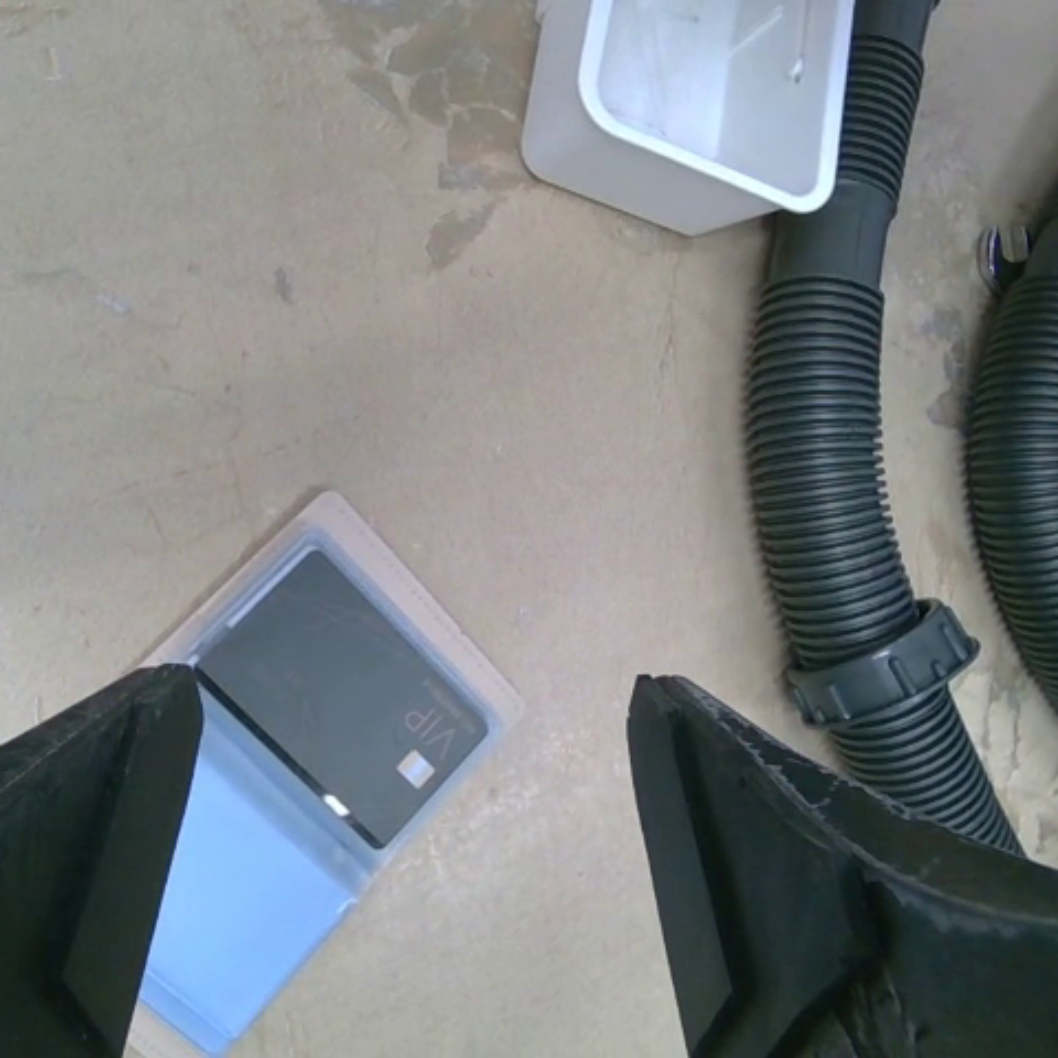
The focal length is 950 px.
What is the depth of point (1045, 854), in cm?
43.9
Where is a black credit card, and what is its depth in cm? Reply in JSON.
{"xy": [314, 671], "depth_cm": 30.1}
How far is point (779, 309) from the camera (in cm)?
35.6
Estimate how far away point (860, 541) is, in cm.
34.4
